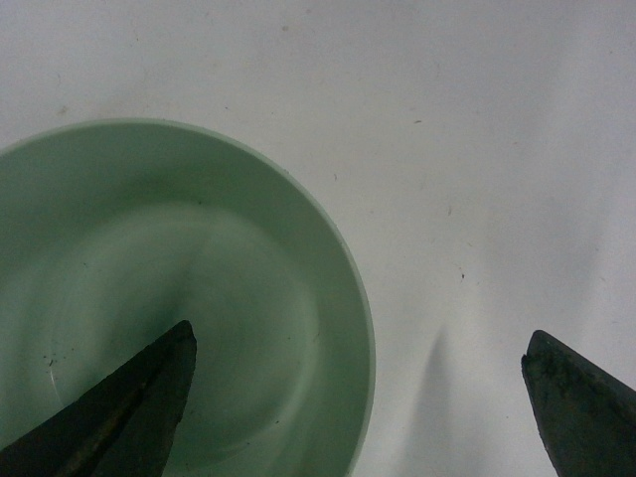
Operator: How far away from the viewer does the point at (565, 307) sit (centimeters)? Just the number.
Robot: 14.8
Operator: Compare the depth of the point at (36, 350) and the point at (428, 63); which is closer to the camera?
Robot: point at (36, 350)
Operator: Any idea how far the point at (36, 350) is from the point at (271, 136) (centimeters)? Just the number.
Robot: 10.3
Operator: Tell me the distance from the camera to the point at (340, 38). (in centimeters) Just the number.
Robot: 15.2
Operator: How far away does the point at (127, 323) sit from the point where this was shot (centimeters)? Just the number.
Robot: 13.2
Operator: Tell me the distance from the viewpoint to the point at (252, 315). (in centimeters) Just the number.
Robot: 13.5
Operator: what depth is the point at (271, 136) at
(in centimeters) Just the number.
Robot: 14.5
